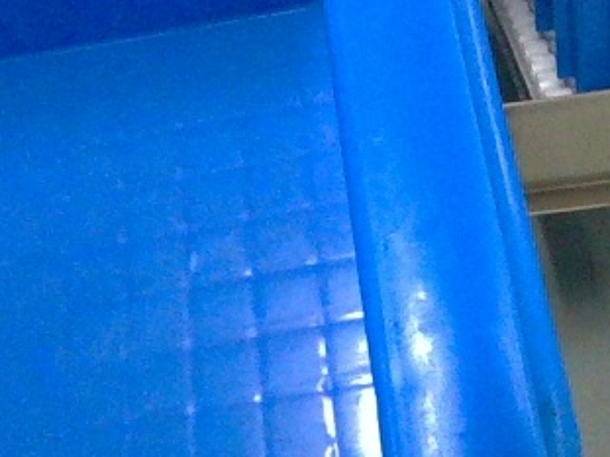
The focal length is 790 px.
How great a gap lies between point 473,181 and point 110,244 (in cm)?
20.9

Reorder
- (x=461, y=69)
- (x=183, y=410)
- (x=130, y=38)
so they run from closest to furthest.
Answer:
(x=461, y=69), (x=183, y=410), (x=130, y=38)

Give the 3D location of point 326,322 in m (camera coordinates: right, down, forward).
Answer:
(0.007, 0.030, 0.249)

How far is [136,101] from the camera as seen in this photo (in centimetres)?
29.5

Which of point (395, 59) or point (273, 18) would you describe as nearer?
point (395, 59)

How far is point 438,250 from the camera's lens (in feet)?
0.265

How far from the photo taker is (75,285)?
271 millimetres

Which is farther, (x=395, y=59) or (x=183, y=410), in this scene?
(x=183, y=410)

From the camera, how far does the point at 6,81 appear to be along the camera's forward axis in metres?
0.308

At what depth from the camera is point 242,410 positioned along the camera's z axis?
0.241 meters

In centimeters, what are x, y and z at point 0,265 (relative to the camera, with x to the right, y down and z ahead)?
(-10.2, 1.3, 28.0)

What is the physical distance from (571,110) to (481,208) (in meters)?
0.558

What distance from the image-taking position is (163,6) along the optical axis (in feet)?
0.975

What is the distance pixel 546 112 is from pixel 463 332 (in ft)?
1.858

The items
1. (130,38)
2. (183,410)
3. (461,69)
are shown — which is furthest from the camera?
(130,38)

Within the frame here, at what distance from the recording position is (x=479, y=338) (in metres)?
0.076

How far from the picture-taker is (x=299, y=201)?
269 mm

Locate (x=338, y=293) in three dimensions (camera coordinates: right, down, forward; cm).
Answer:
(1.1, 2.1, 25.2)

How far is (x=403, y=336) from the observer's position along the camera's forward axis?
0.078 meters

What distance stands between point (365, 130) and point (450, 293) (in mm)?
22

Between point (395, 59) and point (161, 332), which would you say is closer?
point (395, 59)

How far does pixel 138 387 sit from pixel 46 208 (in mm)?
75

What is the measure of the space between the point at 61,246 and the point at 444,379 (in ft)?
0.736
